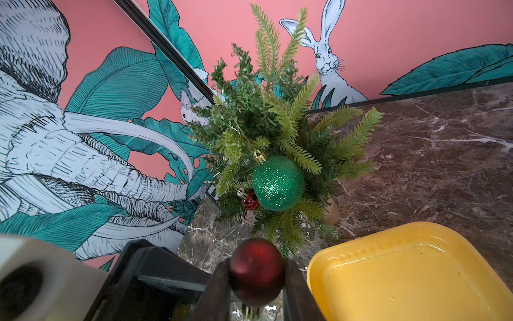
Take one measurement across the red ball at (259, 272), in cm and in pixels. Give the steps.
True span ≈ 2.5 cm
Edges: (229, 272), (284, 272)
Apparent span = 284 - 229 = 55 px
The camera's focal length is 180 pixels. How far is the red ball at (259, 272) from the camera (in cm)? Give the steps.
Depth = focal length * true span / apparent span = 180 * 2.5 / 55 = 8.2 cm
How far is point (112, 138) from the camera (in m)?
0.599
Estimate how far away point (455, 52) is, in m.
0.377
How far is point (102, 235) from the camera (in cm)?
59.7
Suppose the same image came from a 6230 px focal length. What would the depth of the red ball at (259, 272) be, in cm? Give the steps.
Depth = focal length * true span / apparent span = 6230 * 2.5 / 55 = 283.2 cm
